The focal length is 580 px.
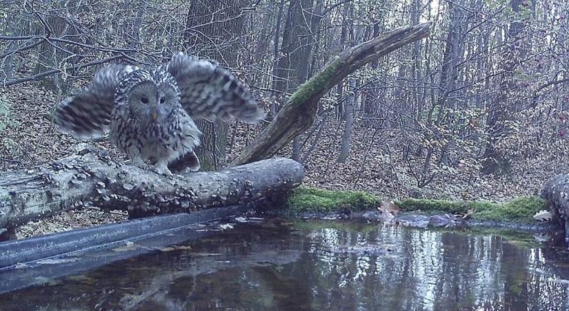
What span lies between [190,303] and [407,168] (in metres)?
10.5

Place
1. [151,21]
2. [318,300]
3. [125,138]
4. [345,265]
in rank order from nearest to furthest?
[318,300]
[345,265]
[125,138]
[151,21]

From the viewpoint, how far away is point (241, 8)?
7.03 meters

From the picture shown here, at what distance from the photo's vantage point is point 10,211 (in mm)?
2801

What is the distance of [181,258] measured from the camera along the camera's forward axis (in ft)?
10.8

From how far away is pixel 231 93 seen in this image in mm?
4992

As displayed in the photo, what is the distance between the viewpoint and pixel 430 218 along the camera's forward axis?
547 centimetres

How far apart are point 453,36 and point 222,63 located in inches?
271

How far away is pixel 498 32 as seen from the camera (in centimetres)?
1325

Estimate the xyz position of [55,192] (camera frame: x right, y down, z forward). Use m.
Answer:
(-1.23, 0.20, 3.12)

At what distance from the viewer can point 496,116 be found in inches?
480

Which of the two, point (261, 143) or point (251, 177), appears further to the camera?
point (261, 143)

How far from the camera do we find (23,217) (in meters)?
2.90

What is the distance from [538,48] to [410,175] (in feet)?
11.7

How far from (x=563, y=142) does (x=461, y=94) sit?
245 centimetres

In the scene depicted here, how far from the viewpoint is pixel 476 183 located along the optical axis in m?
11.9

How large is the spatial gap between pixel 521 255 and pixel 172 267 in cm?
224

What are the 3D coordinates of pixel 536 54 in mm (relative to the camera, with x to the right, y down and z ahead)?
(4855, -1943, 11172)

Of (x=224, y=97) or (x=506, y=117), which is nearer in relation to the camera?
(x=224, y=97)

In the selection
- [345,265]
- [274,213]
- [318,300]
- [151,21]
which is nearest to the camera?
[318,300]

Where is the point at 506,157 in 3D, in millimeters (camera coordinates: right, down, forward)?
(4839, 38, 12656)

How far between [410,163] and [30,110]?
7889 mm

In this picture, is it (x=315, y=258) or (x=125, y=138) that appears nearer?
(x=315, y=258)
